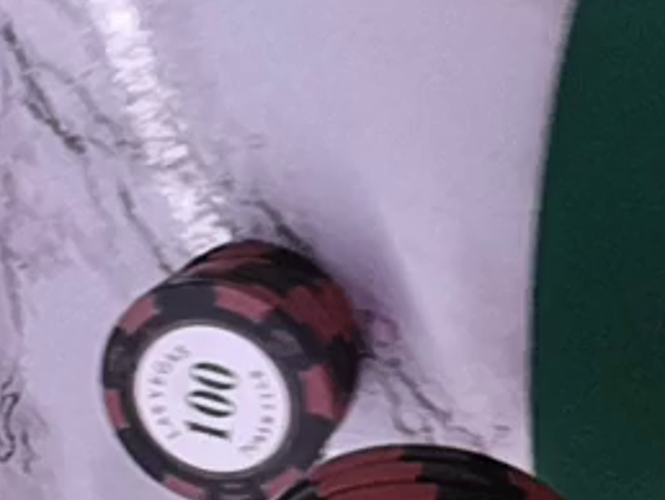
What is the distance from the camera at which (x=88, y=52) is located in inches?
6.37

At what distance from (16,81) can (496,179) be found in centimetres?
9.4

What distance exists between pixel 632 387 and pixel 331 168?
6.7 centimetres

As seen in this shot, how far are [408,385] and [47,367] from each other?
7.5cm

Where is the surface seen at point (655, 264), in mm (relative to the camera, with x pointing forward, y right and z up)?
(147, 56, -3)

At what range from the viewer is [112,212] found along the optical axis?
0.550ft

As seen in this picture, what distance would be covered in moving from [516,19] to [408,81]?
0.85 inches

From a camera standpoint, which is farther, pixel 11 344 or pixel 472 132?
pixel 11 344

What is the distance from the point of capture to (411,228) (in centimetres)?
15.6

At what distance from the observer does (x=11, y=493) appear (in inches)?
7.40

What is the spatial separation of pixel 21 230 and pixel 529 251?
9.9 centimetres

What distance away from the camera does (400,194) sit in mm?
155

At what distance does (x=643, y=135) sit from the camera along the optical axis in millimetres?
143

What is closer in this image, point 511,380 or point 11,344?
point 511,380

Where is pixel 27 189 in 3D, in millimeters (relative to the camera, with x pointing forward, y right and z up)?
(170, -61, 11)

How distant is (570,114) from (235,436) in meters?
0.077

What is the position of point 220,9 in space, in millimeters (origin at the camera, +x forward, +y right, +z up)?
(155, -21, 43)

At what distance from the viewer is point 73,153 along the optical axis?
0.167 m

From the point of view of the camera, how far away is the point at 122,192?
0.545ft

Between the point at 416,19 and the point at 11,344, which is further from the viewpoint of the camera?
the point at 11,344

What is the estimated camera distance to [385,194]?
0.512ft
